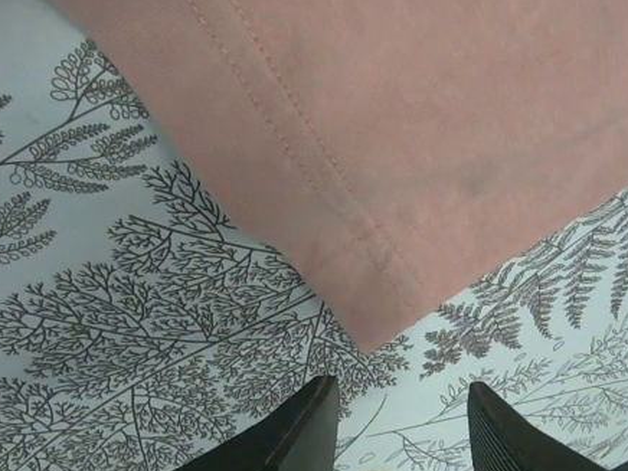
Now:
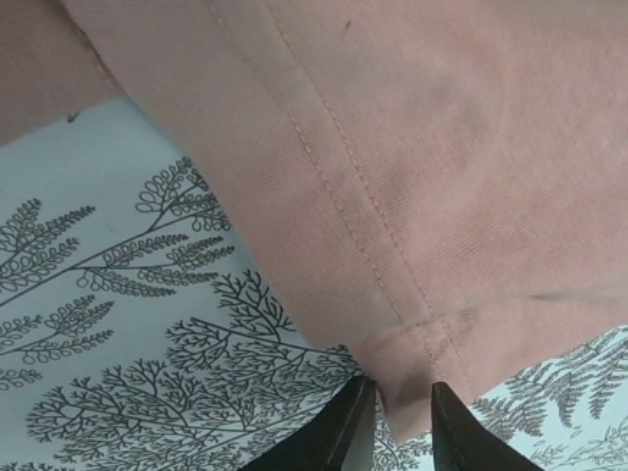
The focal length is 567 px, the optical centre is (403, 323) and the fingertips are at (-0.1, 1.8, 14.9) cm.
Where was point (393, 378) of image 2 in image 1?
[342, 288]
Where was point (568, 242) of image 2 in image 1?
[482, 109]
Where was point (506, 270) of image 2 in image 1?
[419, 139]
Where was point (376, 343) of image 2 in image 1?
[313, 241]
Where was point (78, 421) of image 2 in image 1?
[41, 331]
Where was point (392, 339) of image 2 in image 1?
[327, 230]
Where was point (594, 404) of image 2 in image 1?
[570, 310]
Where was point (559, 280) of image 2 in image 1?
[479, 151]
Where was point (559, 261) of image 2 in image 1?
[474, 130]
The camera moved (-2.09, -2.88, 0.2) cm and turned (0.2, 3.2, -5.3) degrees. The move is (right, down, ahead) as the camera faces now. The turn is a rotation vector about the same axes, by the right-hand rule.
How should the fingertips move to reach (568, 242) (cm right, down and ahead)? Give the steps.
Match in image 1: (482, 109)
Lens distortion: small
With the camera's turn undone = (482, 109) rotated by (-0.2, -3.2, 5.3) degrees = (469, 119)
Parallax in y = 119 - 242 = -123 px
Pixels from centre = 119 - 323 = -204 px
Depth = (focal length * move down - pixels from centre * move ahead) / parallax = (567 * (-2.88) - (-204) * 0.2) / (-123) = (-1632.96 - (-40.8)) / (-123) = -1592.16 / (-123) = 12.9 cm
Right of the camera = (x - centre x) * depth / focal length = (568 - 403) * 12.9 / 567 = 3.8 cm
Down from the camera = (y - centre y) * depth / focal length = (242 - 323) * 12.9 / 567 = -1.8 cm
From the fingertips = (right, down, depth) - fingertips = (3.8, -1.8, 12.9) - (-0.1, 1.8, 14.9) = (3.9, -3.6, -2.0) cm
Is that point where the fingertips would close? no
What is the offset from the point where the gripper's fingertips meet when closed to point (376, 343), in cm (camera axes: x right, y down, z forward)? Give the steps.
Match in image 1: (313, 241)
Lens distortion: small
With the camera's turn undone = (313, 241) rotated by (-0.2, -3.2, 5.3) degrees = (288, 233)
Parallax in y = 233 - 343 = -110 px
Pixels from centre = 233 - 323 = -90 px
Depth = (focal length * move down - pixels from centre * move ahead) / parallax = (567 * (-2.88) - (-90) * 0.2) / (-110) = (-1632.96 - (-18)) / (-110) = -1614.96 / (-110) = 14.7 cm
Right of the camera = (x - centre x) * depth / focal length = (376 - 403) * 14.7 / 567 = -0.7 cm
Down from the camera = (y - centre y) * depth / focal length = (343 - 323) * 14.7 / 567 = 0.5 cm
From the fingertips = (right, down, depth) - fingertips = (-0.7, 0.5, 14.7) - (-0.1, 1.8, 14.9) = (-0.6, -1.3, -0.2) cm
Is that point where the fingertips would close? maybe
